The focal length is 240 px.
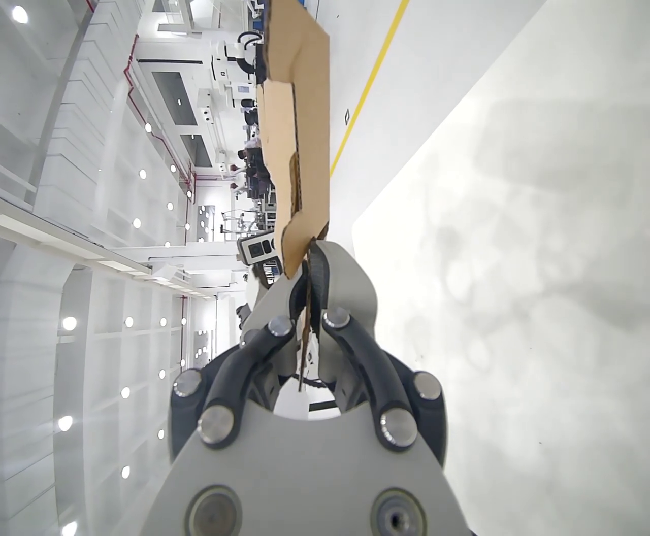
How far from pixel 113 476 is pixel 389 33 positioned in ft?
23.411

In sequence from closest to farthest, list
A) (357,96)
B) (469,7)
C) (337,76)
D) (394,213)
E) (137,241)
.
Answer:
(394,213)
(469,7)
(357,96)
(337,76)
(137,241)

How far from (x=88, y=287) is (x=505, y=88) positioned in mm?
5741

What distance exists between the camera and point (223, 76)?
4.996 metres

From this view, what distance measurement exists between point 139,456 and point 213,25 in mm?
9303

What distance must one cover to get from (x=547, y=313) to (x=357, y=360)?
26.7 cm

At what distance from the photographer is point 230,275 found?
6812 mm

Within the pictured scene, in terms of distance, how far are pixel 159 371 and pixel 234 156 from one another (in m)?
5.987

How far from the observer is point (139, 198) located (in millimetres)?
5513

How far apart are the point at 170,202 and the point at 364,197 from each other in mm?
6647

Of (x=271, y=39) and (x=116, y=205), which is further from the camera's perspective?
(x=116, y=205)

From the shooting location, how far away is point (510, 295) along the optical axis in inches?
10.28

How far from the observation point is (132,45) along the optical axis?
456.1 centimetres

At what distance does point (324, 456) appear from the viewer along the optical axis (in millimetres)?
52

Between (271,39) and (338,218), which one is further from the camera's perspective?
(338,218)

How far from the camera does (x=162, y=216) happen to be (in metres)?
6.346

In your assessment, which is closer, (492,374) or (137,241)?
(492,374)

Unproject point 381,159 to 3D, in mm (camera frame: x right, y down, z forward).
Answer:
(444, -674, 1658)

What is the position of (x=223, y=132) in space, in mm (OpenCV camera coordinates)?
(-2506, -3314, 6316)

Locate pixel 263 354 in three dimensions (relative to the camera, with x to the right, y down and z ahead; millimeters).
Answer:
(-17, 31, 75)

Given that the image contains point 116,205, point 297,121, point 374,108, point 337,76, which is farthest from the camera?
point 116,205

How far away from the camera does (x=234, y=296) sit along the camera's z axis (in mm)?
7032

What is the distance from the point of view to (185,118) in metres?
6.469
